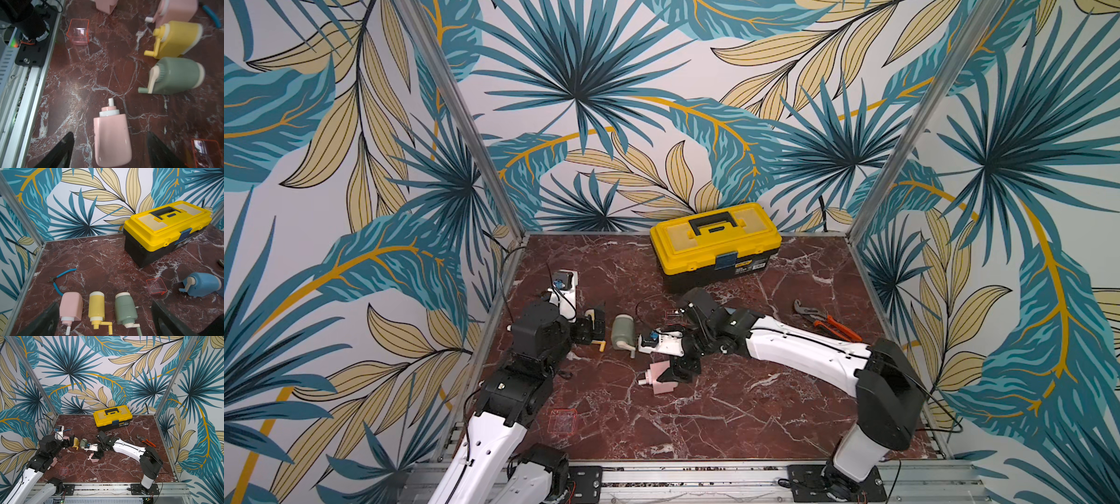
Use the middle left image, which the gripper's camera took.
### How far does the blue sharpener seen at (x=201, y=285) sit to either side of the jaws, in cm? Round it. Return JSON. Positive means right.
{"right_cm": 32}

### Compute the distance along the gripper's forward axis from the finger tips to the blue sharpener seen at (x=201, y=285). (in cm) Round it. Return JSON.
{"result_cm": 16}

